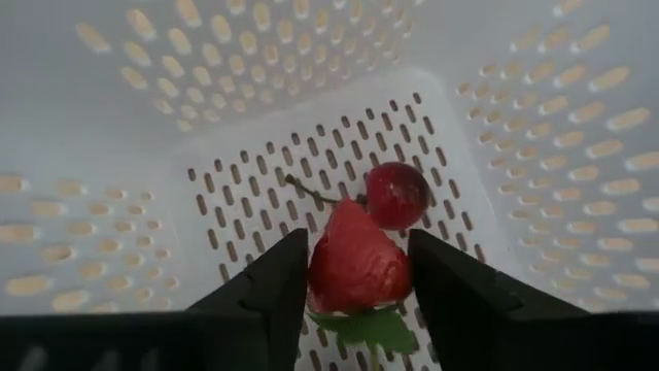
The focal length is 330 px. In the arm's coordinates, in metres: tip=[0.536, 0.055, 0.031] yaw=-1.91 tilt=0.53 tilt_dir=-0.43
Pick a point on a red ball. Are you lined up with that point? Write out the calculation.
Red ball: pixel (396, 194)
Spot straight below the gripper: (362, 246)
Offset right in the image: about 0.014 m
Offset up in the image: about 0.019 m
Image right, in the arm's axes = (cos(yaw), sin(yaw)) = (cos(-1.91), sin(-1.91)) = (-0.333, -0.943)
Image up, in the arm's axes = (-sin(yaw), cos(yaw)) = (0.943, -0.333)
Move = offset right * image right + offset up * image up = 0.014 * (-0.333, -0.943) + 0.019 * (0.943, -0.333) = (0.013, -0.020) m
Goal = tip + move = (0.536, 0.055) + (0.013, -0.020) = (0.549, 0.035) m
Distance to move = sqrt(0.013^2 + (-0.020)^2) = 0.024 m
Lined up (within 0.02 m)? 0.024 >= 0.02, so no
